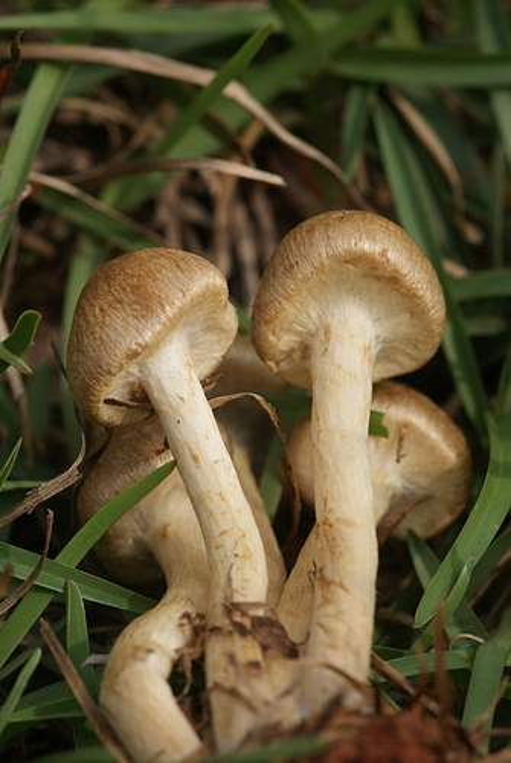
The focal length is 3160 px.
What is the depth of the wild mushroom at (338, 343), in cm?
65.0
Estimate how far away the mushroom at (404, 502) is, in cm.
67.5
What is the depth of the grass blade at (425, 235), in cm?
70.0
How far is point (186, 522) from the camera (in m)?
0.632
